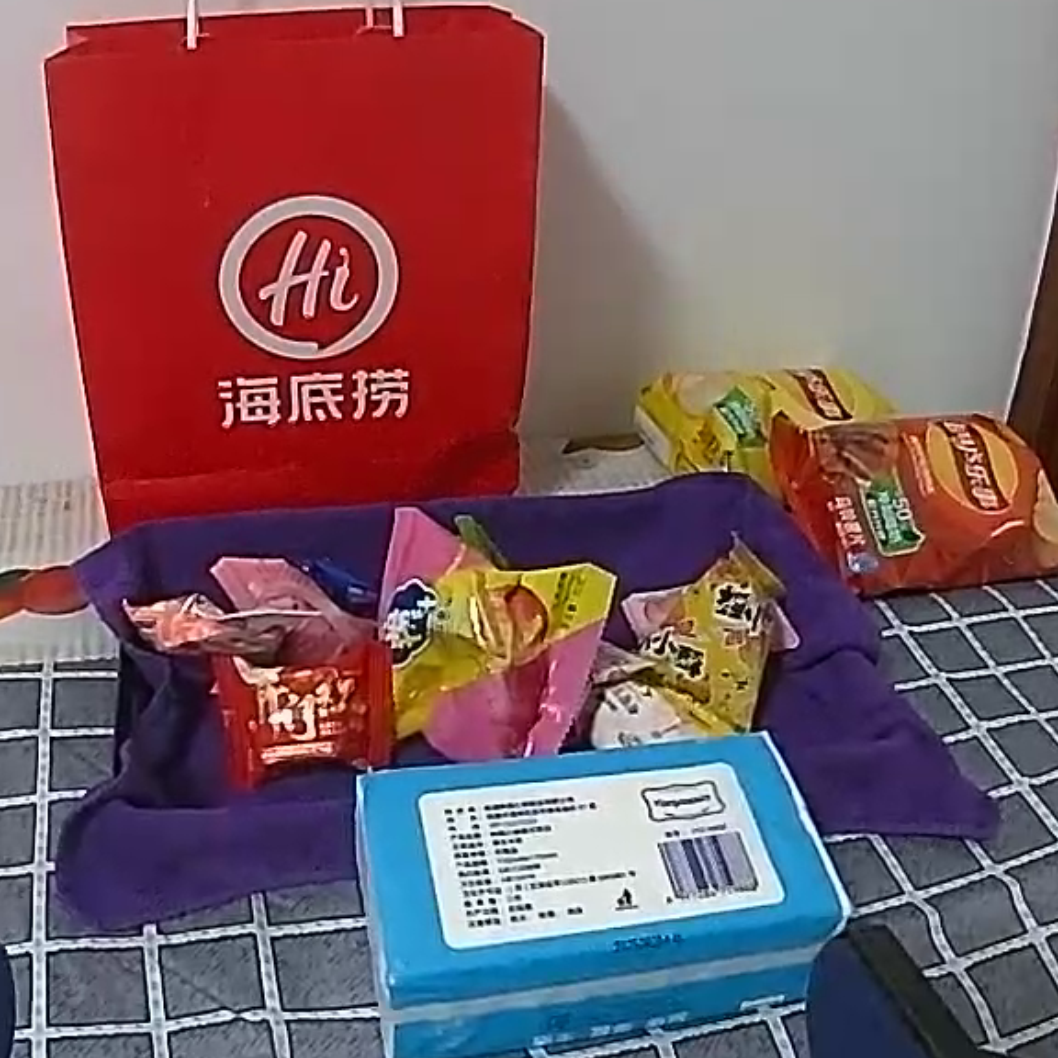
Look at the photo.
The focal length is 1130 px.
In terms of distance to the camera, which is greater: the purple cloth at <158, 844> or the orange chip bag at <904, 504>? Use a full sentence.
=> When the purple cloth at <158, 844> and the orange chip bag at <904, 504> are compared by camera distance, the farther is the orange chip bag.
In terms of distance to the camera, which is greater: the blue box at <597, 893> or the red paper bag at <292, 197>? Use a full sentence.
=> When the blue box at <597, 893> and the red paper bag at <292, 197> are compared by camera distance, the farther is the red paper bag.
